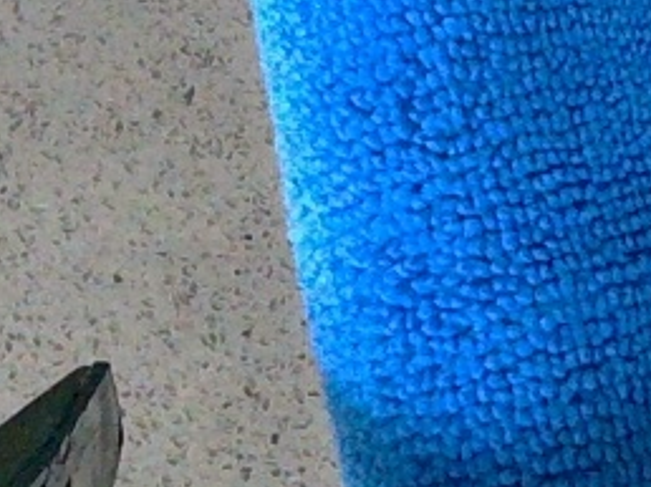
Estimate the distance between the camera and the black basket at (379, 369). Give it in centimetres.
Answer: not found
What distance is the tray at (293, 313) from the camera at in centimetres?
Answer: tray not visible
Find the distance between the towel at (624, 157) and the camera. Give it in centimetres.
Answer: 9.6 centimeters
